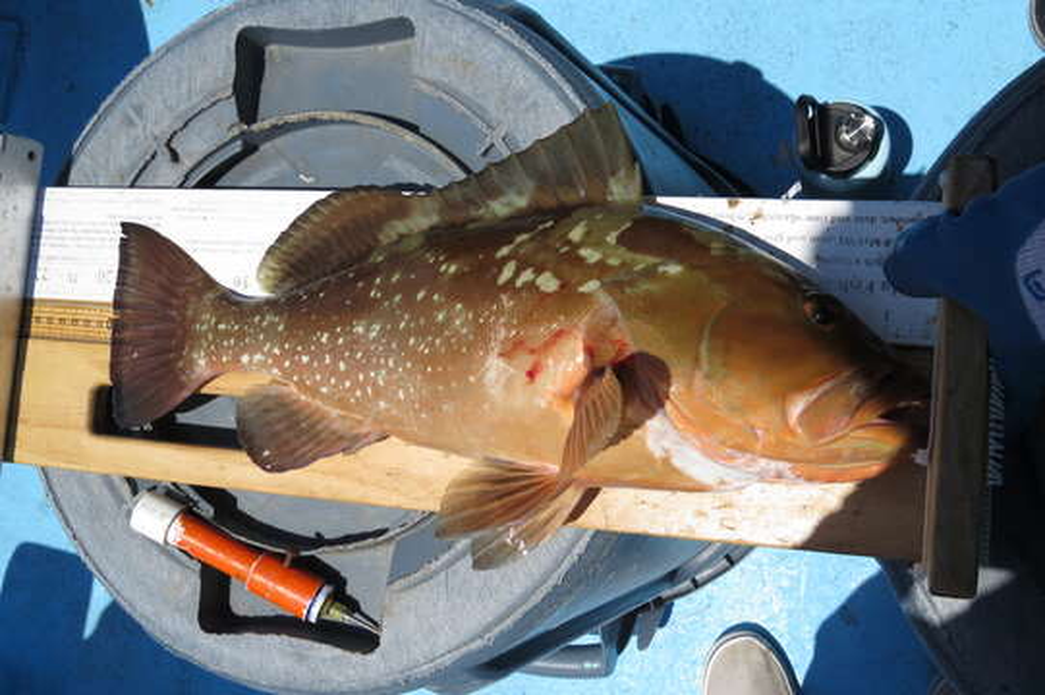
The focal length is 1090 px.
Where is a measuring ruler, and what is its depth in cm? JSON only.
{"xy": [269, 211], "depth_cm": 68.8}
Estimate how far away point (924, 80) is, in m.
0.852
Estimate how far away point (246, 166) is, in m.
0.716
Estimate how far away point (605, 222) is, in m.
0.526
